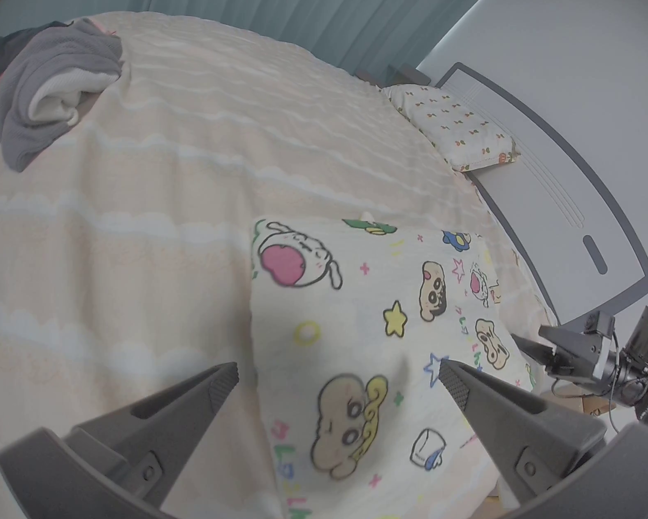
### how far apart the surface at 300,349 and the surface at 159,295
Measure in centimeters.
8.4 centimeters

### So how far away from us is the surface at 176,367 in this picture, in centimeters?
8.9 centimeters

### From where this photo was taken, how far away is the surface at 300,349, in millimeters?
93 millimeters

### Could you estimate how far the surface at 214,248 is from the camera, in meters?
0.129 meters

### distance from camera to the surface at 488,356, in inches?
5.4 inches

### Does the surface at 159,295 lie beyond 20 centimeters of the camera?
no

